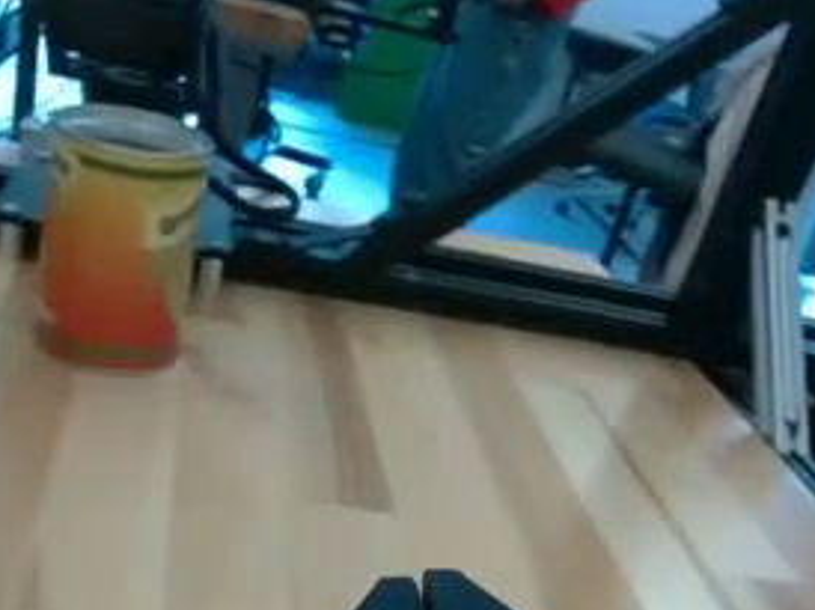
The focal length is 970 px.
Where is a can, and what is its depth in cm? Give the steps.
Pixel: (129, 159)
Edges: (116, 368), (131, 109)
Apparent size = sqrt((131 - 116)^2 + (368 - 109)^2) = 259 px
Real size ≈ 11.1 cm
Depth = focal length * real size / apparent size = 970 * 11.1 / 259 = 41.6 cm
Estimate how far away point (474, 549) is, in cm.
37.2
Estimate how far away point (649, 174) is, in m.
2.088
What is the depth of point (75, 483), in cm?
35.0
